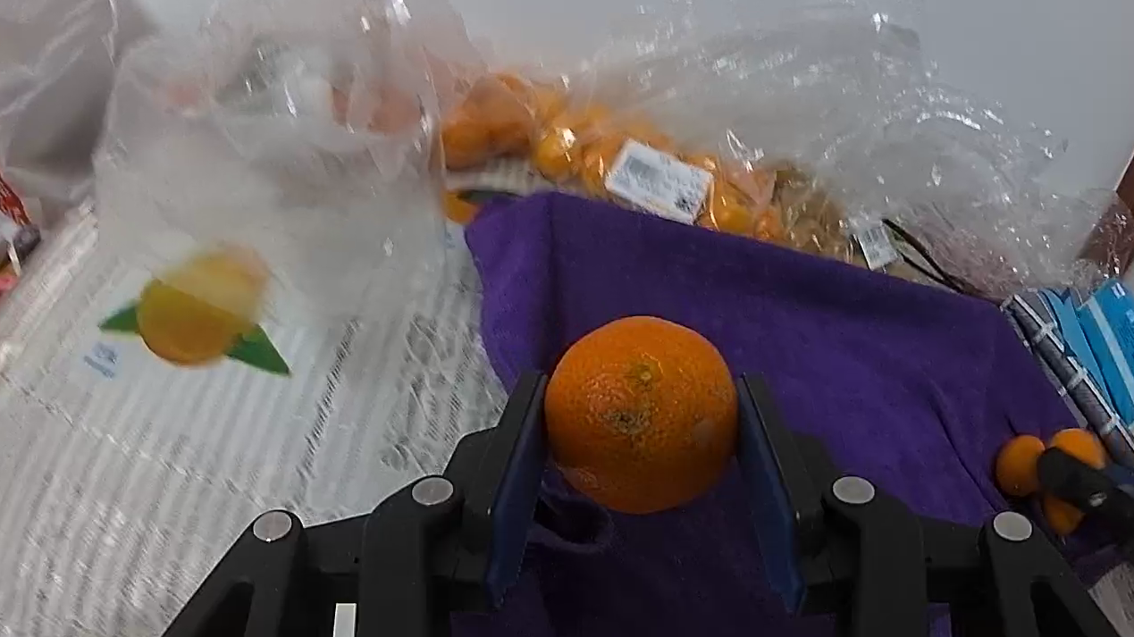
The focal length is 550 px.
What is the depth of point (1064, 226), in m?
0.496
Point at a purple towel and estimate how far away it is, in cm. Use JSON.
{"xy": [627, 620], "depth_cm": 13.8}
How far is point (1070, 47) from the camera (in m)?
0.412
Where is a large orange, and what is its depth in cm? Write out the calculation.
Position in the image: (642, 410)
Edges: (545, 414), (736, 414)
Span in the image = 736 - 545 = 191 px
Physical span ≈ 3.8 cm
Depth = focal length * physical span / span in the image = 550 * 3.8 / 191 = 10.9 cm
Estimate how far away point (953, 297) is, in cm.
32.1
